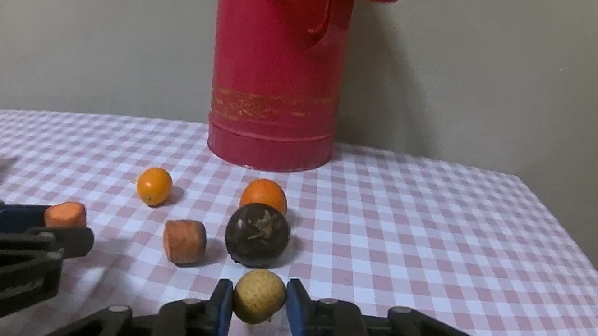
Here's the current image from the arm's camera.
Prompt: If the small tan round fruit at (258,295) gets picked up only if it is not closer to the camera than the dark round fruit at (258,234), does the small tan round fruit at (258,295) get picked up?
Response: No

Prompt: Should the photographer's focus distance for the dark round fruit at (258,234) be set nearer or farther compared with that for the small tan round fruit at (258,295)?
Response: Farther

